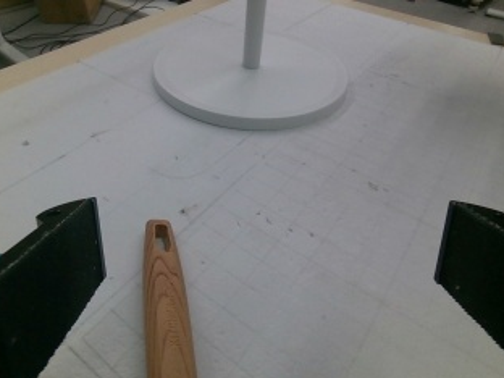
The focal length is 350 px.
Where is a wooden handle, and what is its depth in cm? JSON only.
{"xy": [170, 362], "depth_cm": 15.3}
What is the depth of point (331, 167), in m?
0.284
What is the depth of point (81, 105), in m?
0.331
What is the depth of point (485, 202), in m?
0.264
